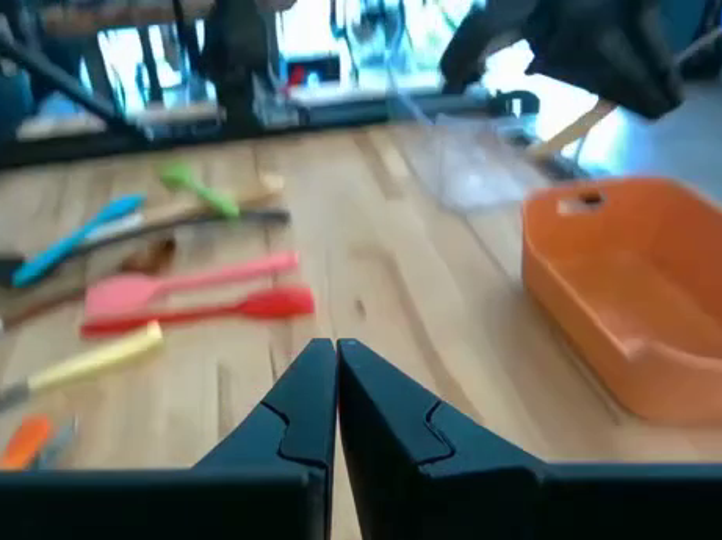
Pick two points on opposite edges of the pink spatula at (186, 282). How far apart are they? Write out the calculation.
Physical size ≈ 20.4 cm
Opposite edges: (84, 303), (296, 261)
Size in the image = √((296 − 84)² + (303 − 261)²) = 216 px
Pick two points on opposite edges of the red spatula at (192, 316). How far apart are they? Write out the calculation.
Physical size ≈ 20.5 cm
Opposite edges: (84, 335), (312, 297)
Size in the image = √((312 − 84)² + (335 − 297)²) = 231 px
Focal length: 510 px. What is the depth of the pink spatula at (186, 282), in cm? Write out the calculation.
Distance = focal length × physical size / size in the image = 510 × 20.4 / 216 = 48.2 cm
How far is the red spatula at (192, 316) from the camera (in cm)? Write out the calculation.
Distance = focal length × physical size / size in the image = 510 × 20.5 / 231 = 45.3 cm
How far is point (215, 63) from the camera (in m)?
0.668
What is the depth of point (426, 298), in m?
0.457
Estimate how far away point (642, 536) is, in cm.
3.6
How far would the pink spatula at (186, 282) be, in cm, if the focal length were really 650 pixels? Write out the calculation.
Distance = focal length × physical size / size in the image = 650 × 20.4 / 216 = 61.4 cm
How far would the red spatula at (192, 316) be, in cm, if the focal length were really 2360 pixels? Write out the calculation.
Distance = focal length × physical size / size in the image = 2360 × 20.5 / 231 = 209.4 cm
